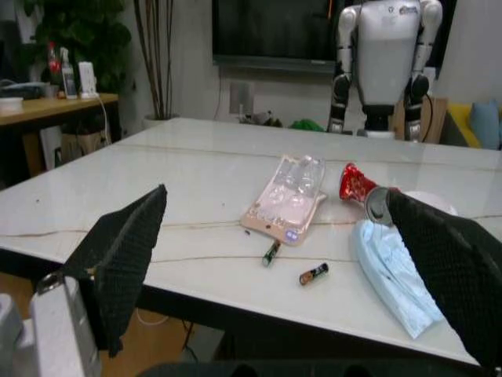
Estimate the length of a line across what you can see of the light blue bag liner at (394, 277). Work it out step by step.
Actual span ≈ 14.2 cm
Opposite edges: (364, 220), (423, 331)
Span in pixels = √((423 - 364)² + (331 - 220)²) = 126 px
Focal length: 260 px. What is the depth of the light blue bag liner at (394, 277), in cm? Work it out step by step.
Depth = focal length · actual span / span in pixels = 260 · 14.2 / 126 = 29.3 cm
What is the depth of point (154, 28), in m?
2.39
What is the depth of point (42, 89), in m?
1.53
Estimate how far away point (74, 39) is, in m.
2.21
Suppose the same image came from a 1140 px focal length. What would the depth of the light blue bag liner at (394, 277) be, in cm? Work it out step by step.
Depth = focal length · actual span / span in pixels = 1140 · 14.2 / 126 = 128.5 cm
